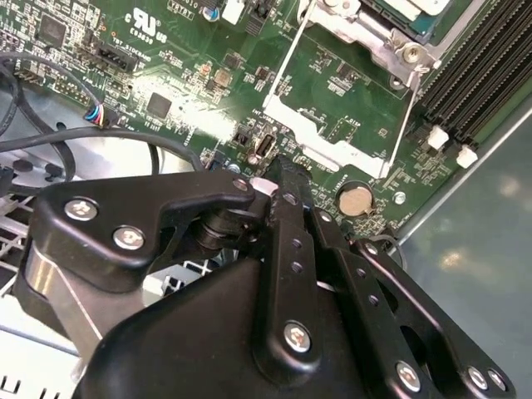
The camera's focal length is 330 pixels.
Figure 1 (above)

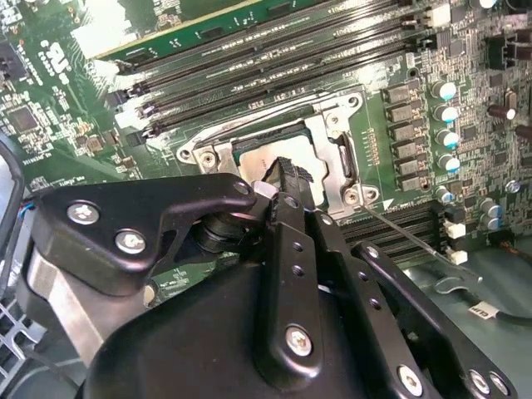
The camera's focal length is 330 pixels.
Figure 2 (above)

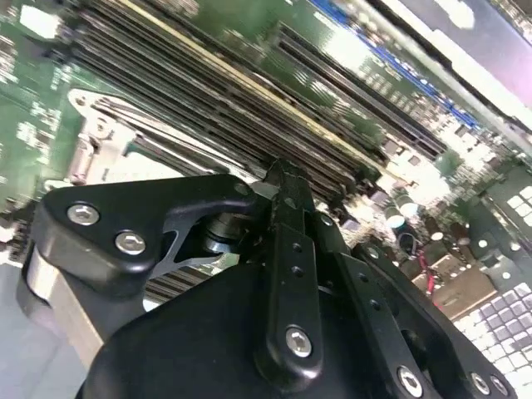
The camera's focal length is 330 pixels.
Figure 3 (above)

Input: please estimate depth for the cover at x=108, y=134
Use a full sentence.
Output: Seen from the camera, the cover at x=108, y=134 lies at a depth of 14.7 centimeters.
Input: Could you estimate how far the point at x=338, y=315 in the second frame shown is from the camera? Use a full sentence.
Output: From the lens, the point at x=338, y=315 in the second frame shown is about 8.5 centimeters away.
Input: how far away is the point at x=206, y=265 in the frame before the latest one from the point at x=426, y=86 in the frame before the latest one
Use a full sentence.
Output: Going straight from the point at x=426, y=86 in the frame before the latest one to the point at x=206, y=265 in the frame before the latest one covers 16.5 centimeters.
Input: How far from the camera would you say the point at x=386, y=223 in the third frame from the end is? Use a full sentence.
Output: The camera is separated from the point at x=386, y=223 in the third frame from the end by 20.8 centimeters.
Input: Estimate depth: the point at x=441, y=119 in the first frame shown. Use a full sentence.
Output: From the lens, the point at x=441, y=119 in the first frame shown is about 16.2 centimeters away.
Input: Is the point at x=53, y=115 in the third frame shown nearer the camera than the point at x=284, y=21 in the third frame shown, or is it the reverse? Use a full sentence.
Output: Of the point at x=53, y=115 in the third frame shown and the point at x=284, y=21 in the third frame shown, nearest the camera position is the point at x=284, y=21 in the third frame shown.
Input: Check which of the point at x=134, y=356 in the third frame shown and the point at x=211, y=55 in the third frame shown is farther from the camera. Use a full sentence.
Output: As for the point at x=134, y=356 in the third frame shown and the point at x=211, y=55 in the third frame shown, the farther away is the point at x=211, y=55 in the third frame shown.
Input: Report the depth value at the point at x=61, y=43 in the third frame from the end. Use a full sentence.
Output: The estimated depth of the point at x=61, y=43 in the third frame from the end from the camera is 15.9 centimeters.
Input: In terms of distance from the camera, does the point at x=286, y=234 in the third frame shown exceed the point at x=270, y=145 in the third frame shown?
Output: No.
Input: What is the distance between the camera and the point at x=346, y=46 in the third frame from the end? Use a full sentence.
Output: In camera coordinates, the point at x=346, y=46 in the third frame from the end has a depth of 15.8 centimeters.
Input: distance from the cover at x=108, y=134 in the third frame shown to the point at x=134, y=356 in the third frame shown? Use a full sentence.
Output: The cover at x=108, y=134 in the third frame shown and the point at x=134, y=356 in the third frame shown are 11.8 centimeters apart.
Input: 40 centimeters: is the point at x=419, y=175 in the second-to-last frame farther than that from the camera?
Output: No.
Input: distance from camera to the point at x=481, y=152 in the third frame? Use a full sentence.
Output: From the lens, the point at x=481, y=152 in the third frame is about 15.5 centimeters away.
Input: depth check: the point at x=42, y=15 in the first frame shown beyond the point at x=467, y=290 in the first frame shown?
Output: No.
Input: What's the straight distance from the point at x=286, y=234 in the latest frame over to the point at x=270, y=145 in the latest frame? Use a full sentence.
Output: The segment joining the point at x=286, y=234 in the latest frame and the point at x=270, y=145 in the latest frame has a length of 6.9 centimeters.
